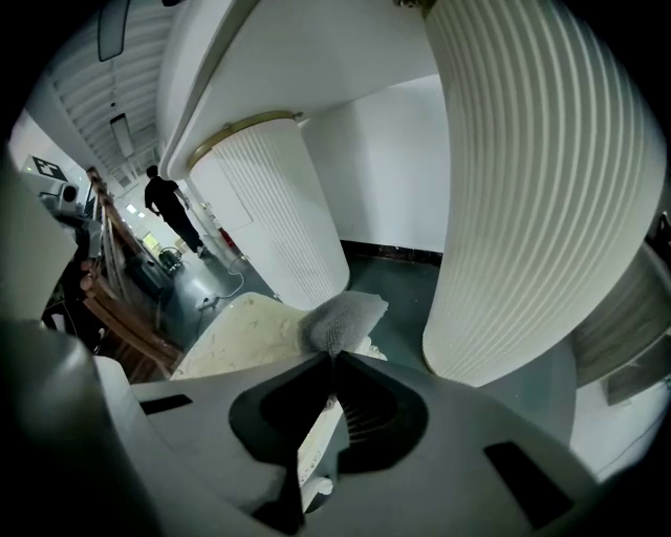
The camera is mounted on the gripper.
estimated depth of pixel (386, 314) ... 0.62 metres
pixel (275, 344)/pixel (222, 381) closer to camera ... Pixel (222, 381)
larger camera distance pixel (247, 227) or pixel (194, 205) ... Pixel (194, 205)
